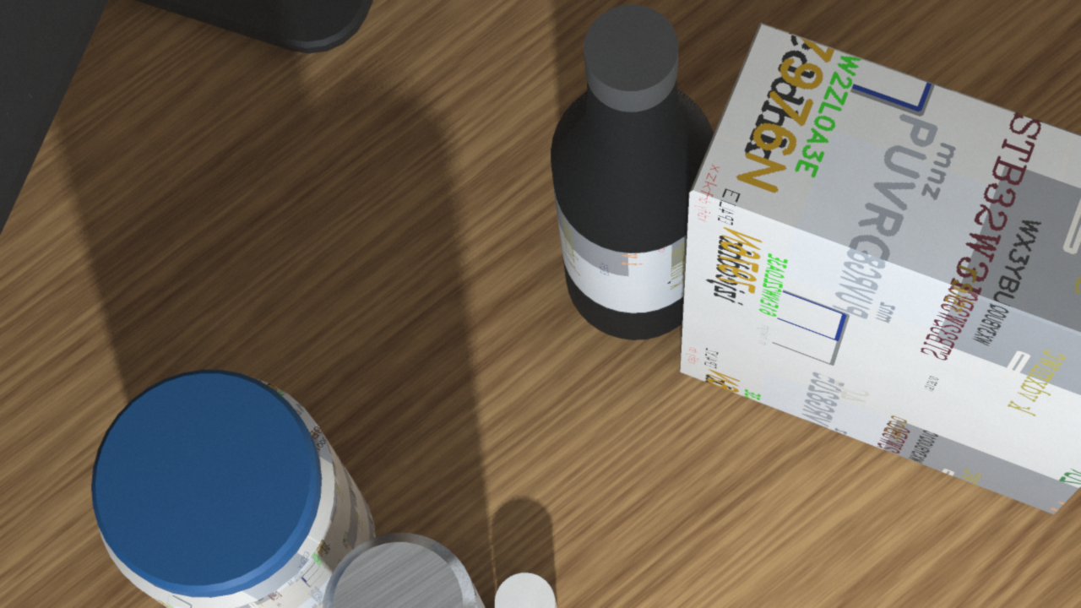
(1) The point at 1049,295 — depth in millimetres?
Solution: It's roughly 637 mm from the lens.
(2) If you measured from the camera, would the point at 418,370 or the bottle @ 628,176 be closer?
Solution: The bottle @ 628,176 is closer.
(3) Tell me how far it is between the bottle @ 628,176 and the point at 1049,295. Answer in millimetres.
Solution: About 152 mm, straight-line.
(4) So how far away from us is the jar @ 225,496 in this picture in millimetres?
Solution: Roughly 710 mm from the viewpoint.
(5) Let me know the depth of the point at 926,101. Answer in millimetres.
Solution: Roughly 658 mm from the viewpoint.
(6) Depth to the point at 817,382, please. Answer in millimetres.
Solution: That's 795 mm.
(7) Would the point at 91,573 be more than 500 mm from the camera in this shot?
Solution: Yes
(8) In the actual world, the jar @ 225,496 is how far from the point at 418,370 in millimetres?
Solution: They're about 172 mm apart.
